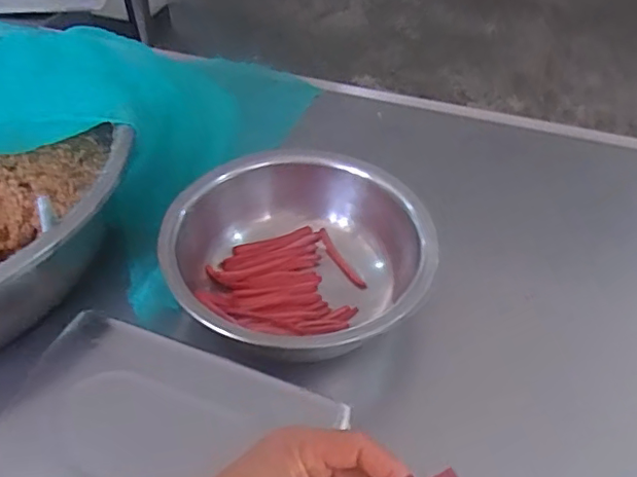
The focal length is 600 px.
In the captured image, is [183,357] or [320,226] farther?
[320,226]

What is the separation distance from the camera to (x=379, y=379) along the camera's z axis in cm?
92.3

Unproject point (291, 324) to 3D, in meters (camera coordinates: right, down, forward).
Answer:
(-0.034, 0.109, 0.754)

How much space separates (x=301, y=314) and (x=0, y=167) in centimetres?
46.6

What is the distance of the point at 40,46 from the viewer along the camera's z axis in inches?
33.53

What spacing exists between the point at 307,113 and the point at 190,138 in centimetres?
23.2

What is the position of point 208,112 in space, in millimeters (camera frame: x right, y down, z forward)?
(-201, -230, 1089)

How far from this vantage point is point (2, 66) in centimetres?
86.3

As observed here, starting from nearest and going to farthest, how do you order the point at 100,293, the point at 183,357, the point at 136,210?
1. the point at 183,357
2. the point at 100,293
3. the point at 136,210

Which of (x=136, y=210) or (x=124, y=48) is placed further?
(x=136, y=210)

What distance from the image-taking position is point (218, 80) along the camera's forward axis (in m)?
1.062

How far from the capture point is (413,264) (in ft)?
2.420

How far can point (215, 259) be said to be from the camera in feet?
2.741

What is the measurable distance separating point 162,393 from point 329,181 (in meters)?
0.389

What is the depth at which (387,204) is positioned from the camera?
2.590 feet

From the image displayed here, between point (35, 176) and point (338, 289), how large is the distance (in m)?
0.450

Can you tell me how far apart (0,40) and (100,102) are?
0.568ft

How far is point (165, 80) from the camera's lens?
95.4 cm

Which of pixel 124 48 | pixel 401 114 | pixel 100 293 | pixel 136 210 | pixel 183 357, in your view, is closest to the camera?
pixel 183 357

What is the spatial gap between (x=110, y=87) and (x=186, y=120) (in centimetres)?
21.9

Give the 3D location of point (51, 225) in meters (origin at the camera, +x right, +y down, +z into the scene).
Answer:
(-0.285, -0.014, 0.630)

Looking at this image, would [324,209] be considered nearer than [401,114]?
Yes

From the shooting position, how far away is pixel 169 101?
991 millimetres
